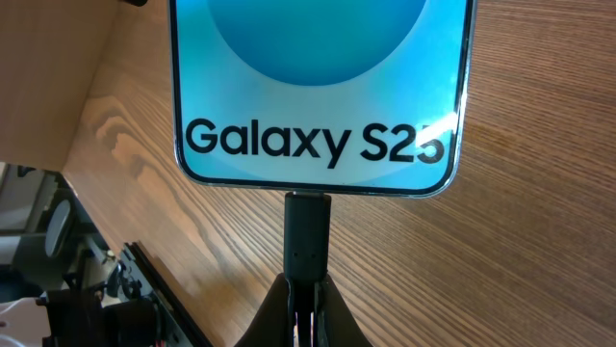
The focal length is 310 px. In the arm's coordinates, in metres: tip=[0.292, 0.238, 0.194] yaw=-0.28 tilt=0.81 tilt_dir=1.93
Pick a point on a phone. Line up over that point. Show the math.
Phone: pixel (320, 82)
Going straight down, the gripper lands at: (304, 287)
Offset right in the image ≈ 0.020 m
Offset up in the image ≈ 0.050 m
Image right, in the arm's axes = (cos(yaw), sin(yaw)) = (cos(-0.28), sin(-0.28)) = (0.961, -0.276)
Image up, in the arm's axes = (-sin(yaw), cos(yaw)) = (0.276, 0.961)
Move = offset right × image right + offset up × image up = 0.020 × (0.961, -0.276) + 0.050 × (0.276, 0.961) = (0.033, 0.043) m
Target = tip + move = (0.292, 0.238) + (0.033, 0.043) = (0.325, 0.281) m
Distance to move = √(0.033² + 0.043²) = 0.054 m
Lined up before moving (within 0.02 m)? 0.054 ≥ 0.02, so no
